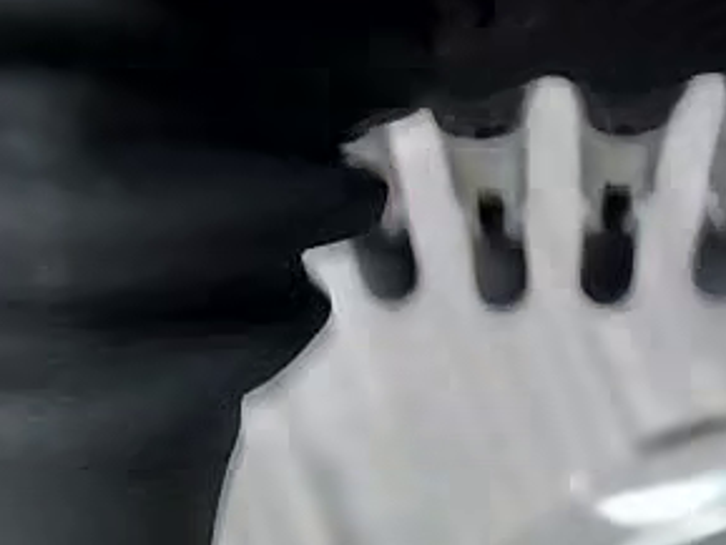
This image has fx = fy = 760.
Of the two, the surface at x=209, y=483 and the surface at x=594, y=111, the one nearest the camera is the surface at x=209, y=483.
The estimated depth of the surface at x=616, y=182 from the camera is 14.6 cm.
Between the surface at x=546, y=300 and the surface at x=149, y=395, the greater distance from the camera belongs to the surface at x=546, y=300.
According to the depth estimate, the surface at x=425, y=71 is 7.1 cm from the camera.
